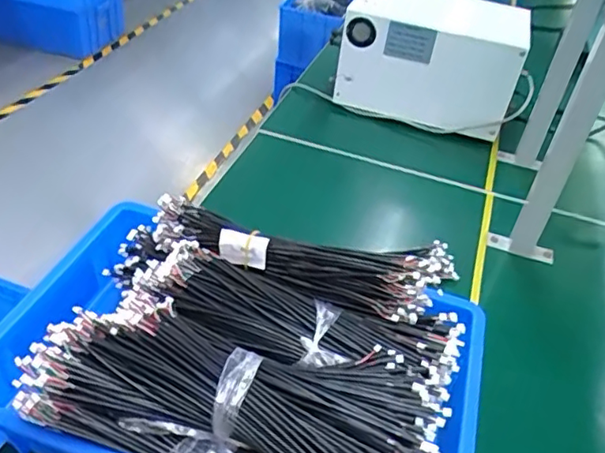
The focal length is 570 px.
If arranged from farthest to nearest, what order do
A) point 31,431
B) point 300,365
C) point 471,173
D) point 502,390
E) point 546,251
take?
1. point 471,173
2. point 546,251
3. point 502,390
4. point 300,365
5. point 31,431

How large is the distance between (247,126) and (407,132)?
5.038 ft

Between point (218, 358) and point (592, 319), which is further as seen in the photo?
point (592, 319)

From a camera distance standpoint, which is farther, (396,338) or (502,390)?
(502,390)

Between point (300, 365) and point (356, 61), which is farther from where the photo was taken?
point (356, 61)

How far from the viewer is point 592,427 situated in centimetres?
61.3

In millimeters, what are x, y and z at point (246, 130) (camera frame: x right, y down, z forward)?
(-244, -414, 2473)

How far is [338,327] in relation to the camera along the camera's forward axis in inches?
21.26

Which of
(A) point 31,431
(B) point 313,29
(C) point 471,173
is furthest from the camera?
(B) point 313,29

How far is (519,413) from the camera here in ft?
2.06

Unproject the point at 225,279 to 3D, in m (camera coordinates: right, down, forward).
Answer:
(-0.076, 0.053, 0.568)

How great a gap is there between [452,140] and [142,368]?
0.72 m

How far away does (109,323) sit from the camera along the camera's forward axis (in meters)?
0.49

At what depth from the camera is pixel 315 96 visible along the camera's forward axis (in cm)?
106.0

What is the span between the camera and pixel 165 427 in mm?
458

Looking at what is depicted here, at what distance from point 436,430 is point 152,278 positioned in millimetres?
303

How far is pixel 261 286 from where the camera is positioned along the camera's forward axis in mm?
569

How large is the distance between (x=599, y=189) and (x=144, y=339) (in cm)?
79.3

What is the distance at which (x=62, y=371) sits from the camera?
0.45 meters

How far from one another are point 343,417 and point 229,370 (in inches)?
3.93

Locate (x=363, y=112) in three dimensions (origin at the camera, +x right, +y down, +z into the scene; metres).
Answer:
(0.108, -0.201, 1.010)

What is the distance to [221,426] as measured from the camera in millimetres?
457

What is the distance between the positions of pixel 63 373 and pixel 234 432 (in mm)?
142
